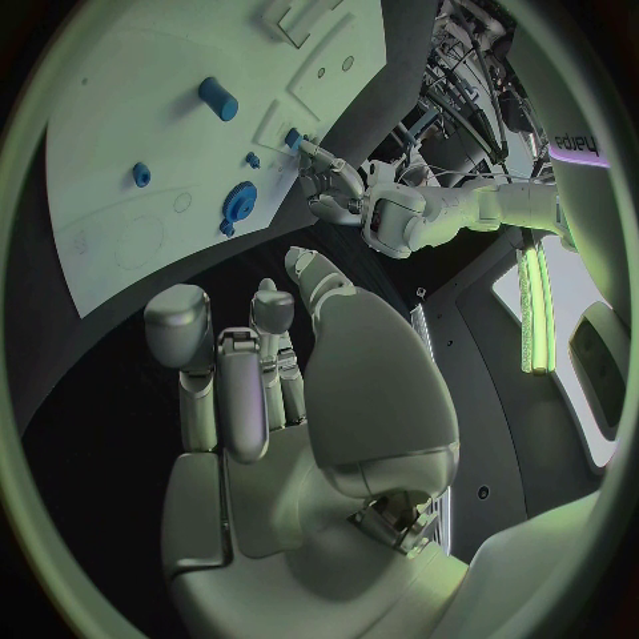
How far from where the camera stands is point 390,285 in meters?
2.609

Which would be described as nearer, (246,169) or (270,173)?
(246,169)

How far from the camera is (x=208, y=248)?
0.945ft

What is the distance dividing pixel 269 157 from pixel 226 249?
18.8cm

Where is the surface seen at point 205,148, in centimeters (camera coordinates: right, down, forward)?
(-11.4, -14.3, 13.5)

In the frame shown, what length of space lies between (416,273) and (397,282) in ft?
1.147

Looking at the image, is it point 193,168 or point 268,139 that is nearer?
point 193,168

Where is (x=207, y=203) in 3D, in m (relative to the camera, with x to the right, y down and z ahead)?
(-0.147, -0.126, 0.199)

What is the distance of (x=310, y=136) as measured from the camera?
0.256m

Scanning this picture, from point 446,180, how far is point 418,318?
6.310 ft

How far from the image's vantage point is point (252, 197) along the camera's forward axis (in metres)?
0.256

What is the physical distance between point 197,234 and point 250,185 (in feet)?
0.333

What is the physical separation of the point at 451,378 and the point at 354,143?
210.6 cm

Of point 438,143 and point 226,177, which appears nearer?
point 226,177

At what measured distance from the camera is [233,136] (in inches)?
5.96

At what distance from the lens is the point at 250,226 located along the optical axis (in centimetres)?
35.8

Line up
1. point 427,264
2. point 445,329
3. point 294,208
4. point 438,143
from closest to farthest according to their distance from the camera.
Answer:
point 294,208 → point 438,143 → point 445,329 → point 427,264

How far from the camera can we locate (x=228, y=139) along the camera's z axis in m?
0.149

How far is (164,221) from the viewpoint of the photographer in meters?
0.154

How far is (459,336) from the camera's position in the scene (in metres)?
1.842

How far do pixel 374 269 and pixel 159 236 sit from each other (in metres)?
2.427

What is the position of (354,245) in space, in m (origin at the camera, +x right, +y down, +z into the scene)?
(0.489, -0.724, 2.123)

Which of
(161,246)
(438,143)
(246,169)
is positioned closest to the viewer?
(161,246)
